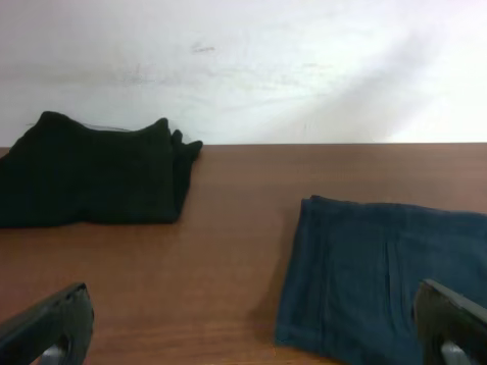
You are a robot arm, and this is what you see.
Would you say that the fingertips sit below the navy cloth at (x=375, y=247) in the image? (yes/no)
Yes.
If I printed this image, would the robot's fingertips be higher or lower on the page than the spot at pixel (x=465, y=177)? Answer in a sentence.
The robot's fingertips are lower in the image.
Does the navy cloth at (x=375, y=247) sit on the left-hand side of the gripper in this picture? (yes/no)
No
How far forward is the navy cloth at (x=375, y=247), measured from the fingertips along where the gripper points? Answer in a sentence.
The forward offset of the navy cloth at (x=375, y=247) from the gripper's fingertips along the tool axis is 23.6 centimeters.
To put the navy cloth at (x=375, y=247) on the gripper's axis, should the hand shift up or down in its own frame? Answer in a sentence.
To aim directly at the navy cloth at (x=375, y=247), the end effector must shift, in its own frame, down.
